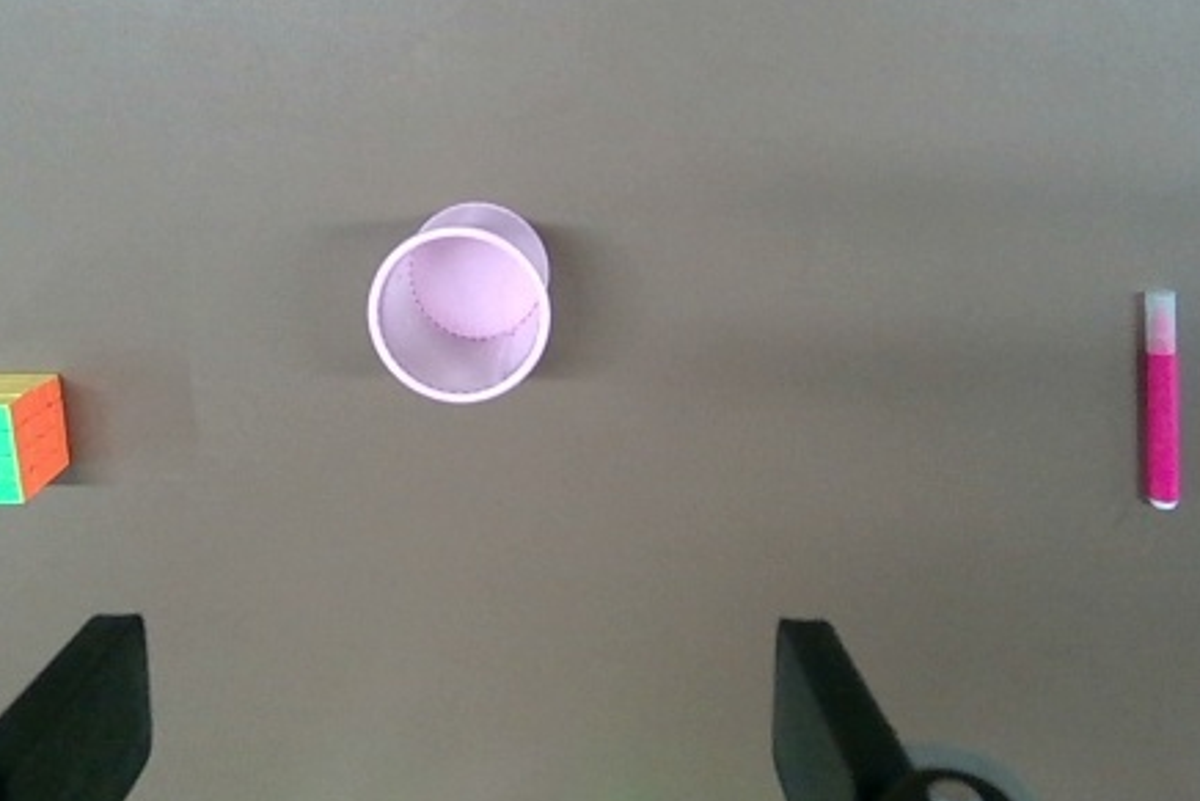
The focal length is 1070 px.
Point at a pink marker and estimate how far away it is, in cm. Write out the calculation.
Pixel: (1154, 414)
Endpoints: (1162, 290), (1162, 507)
Size in pixels = 507 - 290 = 217 px
Physical size ≈ 13.0 cm
Distance from the camera = focal length * physical size / size in pixels = 1070 * 13.0 / 217 = 64.1 cm
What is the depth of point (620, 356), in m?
0.629
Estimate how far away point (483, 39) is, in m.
0.592
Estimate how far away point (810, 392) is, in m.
0.628
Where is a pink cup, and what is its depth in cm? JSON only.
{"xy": [458, 317], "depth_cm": 61.8}
